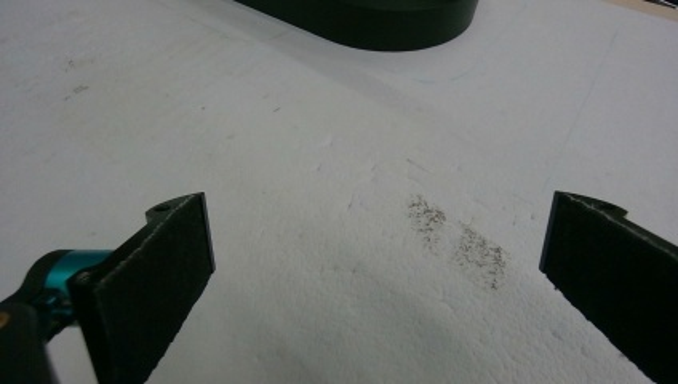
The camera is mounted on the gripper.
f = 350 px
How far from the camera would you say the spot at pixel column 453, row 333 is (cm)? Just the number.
13.1
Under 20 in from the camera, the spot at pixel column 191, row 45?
Yes
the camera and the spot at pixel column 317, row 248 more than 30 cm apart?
No
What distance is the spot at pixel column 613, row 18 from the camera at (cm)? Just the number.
28.1
